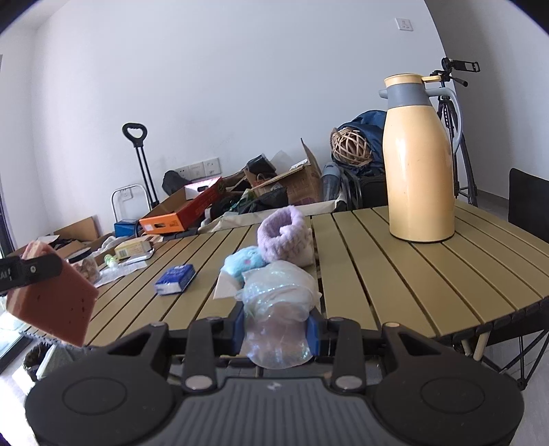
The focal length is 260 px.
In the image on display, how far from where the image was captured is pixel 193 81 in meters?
1.108

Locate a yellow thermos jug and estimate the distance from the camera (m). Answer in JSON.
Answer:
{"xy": [417, 164], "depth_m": 0.373}

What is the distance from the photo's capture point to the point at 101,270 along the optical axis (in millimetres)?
667

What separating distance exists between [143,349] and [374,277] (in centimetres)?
33.9

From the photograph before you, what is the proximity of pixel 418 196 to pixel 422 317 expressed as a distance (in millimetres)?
240

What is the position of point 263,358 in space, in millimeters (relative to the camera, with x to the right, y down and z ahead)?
(-7, 58, 124)

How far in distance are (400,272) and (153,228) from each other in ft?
2.830

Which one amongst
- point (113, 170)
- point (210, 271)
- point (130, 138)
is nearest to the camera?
point (210, 271)

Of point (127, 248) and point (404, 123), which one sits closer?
point (404, 123)

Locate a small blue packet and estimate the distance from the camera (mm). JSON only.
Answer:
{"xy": [175, 278], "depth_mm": 426}

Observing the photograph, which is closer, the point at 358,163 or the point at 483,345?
the point at 483,345

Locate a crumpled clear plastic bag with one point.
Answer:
(279, 308)

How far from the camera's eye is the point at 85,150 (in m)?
1.262

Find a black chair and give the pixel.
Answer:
(528, 206)

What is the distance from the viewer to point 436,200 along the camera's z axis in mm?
382

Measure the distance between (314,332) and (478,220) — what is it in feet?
1.918

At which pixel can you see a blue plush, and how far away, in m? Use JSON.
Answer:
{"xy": [243, 260], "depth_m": 0.419}

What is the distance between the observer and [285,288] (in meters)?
0.126

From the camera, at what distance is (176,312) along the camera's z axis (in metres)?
0.367

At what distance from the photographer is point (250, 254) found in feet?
1.415

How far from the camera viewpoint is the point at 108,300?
1.485 feet

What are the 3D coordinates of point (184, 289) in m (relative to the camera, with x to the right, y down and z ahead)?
(-0.164, 0.076, 0.436)
